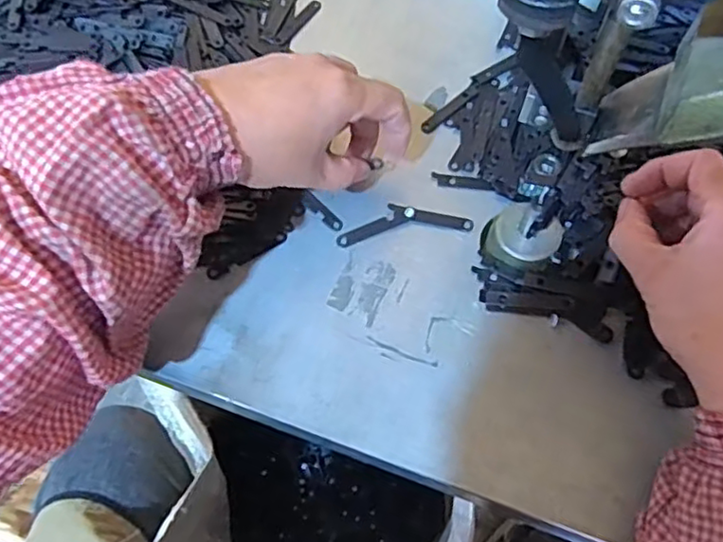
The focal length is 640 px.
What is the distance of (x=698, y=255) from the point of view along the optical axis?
0.947 feet

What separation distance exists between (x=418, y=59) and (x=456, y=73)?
0.030 m

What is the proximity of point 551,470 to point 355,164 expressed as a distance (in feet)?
0.663

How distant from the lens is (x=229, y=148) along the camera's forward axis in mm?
304

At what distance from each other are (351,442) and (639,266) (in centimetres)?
17.6

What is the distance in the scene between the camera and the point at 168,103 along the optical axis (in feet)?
0.962

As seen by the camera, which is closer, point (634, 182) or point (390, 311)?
point (634, 182)

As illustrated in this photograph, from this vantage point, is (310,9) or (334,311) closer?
(334,311)

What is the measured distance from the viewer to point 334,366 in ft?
1.184

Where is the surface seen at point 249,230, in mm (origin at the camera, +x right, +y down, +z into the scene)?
(-69, -25, 400)

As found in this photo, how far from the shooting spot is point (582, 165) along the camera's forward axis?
0.399 metres

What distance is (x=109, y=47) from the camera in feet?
1.446

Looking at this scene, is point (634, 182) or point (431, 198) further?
point (431, 198)

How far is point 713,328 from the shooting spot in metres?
0.280

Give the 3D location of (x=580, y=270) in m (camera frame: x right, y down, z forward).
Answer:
(0.130, 0.000, 0.373)

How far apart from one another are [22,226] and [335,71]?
163 mm

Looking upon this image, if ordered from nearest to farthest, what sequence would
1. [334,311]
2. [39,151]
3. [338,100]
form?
[39,151], [338,100], [334,311]

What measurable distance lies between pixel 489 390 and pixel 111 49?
13.22 inches

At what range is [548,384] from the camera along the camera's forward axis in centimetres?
35.4

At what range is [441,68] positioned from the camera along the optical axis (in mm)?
451

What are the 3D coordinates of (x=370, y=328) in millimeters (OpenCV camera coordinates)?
(6, 33, 371)

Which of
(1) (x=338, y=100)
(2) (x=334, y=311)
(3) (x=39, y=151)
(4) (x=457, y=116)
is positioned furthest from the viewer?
(4) (x=457, y=116)

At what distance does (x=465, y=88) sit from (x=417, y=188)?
8.8cm
